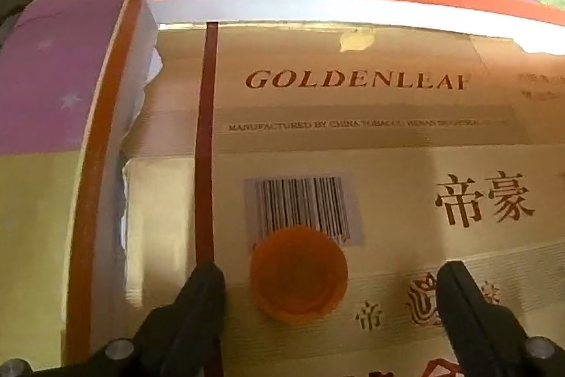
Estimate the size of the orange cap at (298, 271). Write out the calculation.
Physical size ≈ 3.0 cm
Endpoints: (298, 226), (298, 325)
Size in the image = 325 − 226 = 99 px
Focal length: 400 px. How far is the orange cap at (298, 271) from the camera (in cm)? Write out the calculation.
Distance = focal length × physical size / size in the image = 400 × 3.0 / 99 = 12.1 cm
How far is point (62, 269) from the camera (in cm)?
11.5
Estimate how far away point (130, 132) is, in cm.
14.3
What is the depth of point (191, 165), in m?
0.14
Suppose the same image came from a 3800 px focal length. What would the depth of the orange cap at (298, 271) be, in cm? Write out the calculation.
Distance = focal length × physical size / size in the image = 3800 × 3.0 / 99 = 115.2 cm
